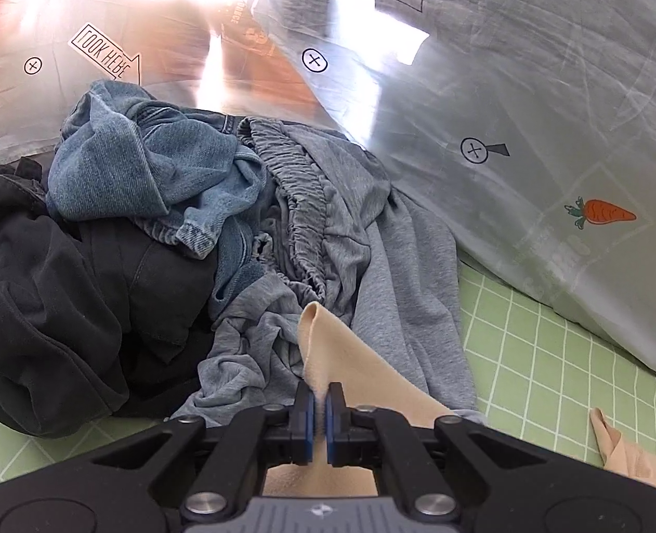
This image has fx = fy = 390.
<question>Need depth of the spot at (x=404, y=52) from the camera.</question>
<answer>The camera is 0.311 m from the spot at (x=404, y=52).</answer>
<question>Please report the distance between the lens and the spot at (x=167, y=294).</question>
<answer>Around 0.226 m.</answer>
<question>which one is more distant the spot at (x=52, y=240) or the spot at (x=477, y=113)</question>
<answer>The spot at (x=477, y=113) sits farther back.</answer>
<question>Estimate the extra distance from the camera to the spot at (x=125, y=63) compared with the spot at (x=396, y=218).</question>
<answer>That's about 0.094 m.</answer>
<question>How far back from the lens is the spot at (x=549, y=284)?</question>
<answer>Maybe 0.380 m.</answer>
